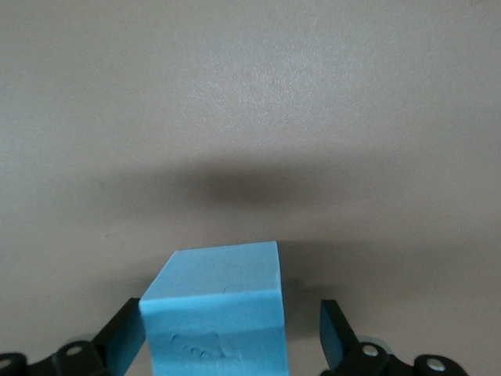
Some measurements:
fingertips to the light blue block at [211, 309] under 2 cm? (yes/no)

No

